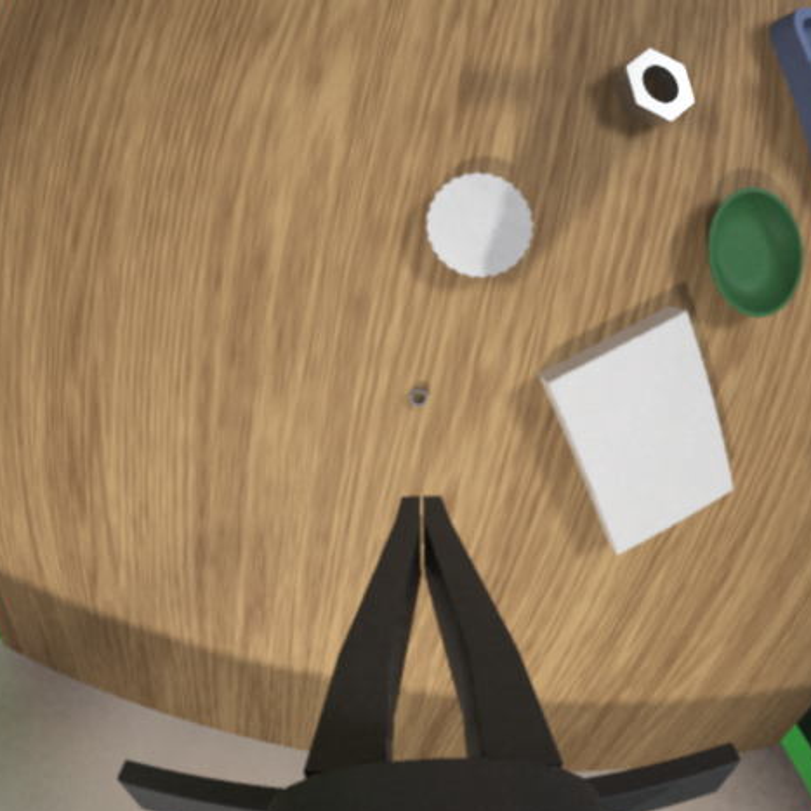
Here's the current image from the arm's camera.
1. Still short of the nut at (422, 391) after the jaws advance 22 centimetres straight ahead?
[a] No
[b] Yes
[a] No
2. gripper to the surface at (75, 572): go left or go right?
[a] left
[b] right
[a] left
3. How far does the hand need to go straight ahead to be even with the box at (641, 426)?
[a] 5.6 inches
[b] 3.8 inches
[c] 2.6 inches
[b] 3.8 inches
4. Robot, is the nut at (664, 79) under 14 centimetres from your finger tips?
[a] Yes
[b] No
[b] No
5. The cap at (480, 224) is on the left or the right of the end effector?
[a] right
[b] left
[a] right
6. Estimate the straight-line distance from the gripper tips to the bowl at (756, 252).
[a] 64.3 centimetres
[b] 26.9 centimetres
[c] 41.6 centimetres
[b] 26.9 centimetres
